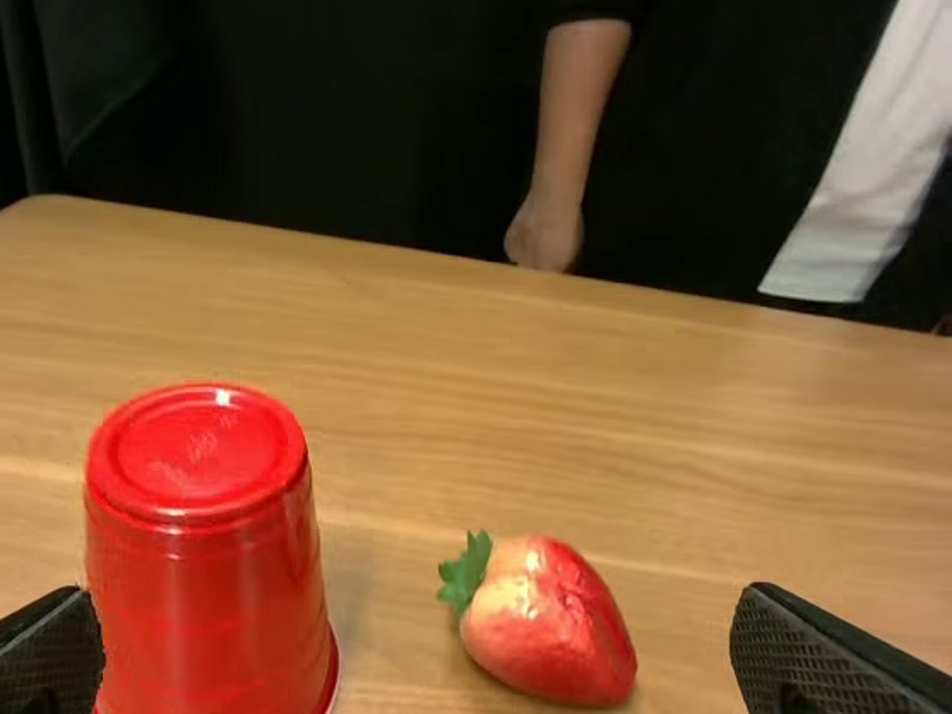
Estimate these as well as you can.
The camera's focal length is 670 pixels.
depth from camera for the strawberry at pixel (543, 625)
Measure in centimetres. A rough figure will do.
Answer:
Roughly 24cm
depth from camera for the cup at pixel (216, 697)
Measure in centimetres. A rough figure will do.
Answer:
Roughly 20cm
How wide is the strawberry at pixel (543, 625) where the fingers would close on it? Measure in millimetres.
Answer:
Roughly 64mm
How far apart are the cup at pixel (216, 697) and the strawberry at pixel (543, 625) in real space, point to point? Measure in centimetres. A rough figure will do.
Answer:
Roughly 11cm
